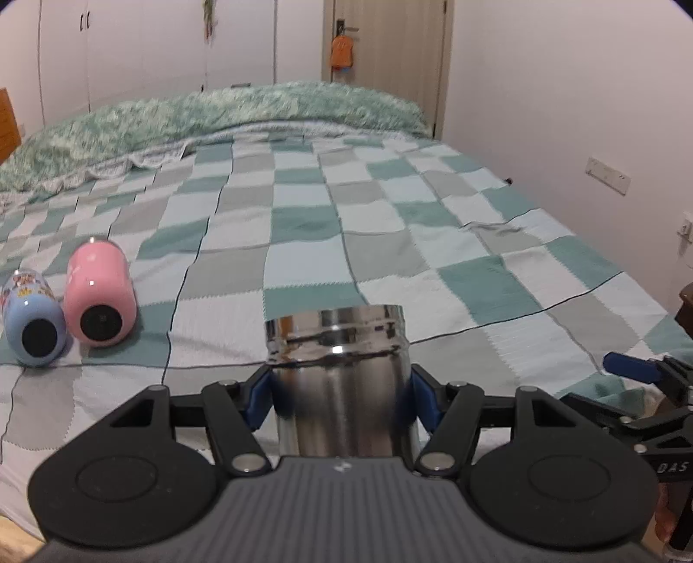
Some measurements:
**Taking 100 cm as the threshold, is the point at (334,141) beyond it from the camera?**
no

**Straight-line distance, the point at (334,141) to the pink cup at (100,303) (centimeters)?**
72.2

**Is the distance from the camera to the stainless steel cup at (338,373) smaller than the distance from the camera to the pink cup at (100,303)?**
yes

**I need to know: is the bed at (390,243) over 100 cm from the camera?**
no

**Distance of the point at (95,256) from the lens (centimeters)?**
26.1

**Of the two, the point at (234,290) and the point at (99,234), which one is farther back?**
point at (99,234)

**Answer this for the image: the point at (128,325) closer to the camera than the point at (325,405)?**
no

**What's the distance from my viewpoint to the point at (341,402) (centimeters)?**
10.7

